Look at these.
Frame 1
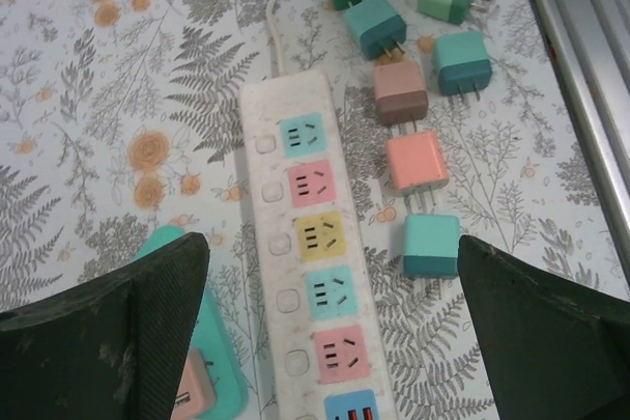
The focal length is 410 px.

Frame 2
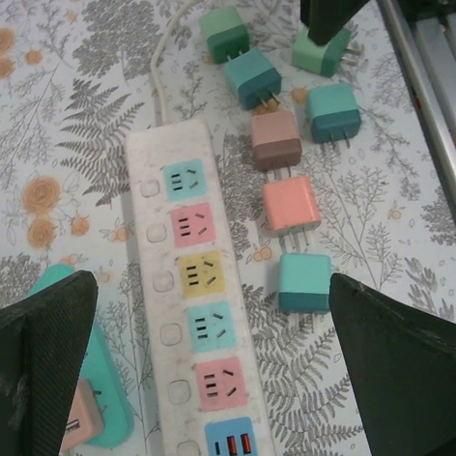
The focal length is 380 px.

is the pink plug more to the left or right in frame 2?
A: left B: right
A
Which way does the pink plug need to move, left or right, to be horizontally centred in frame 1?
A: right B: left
A
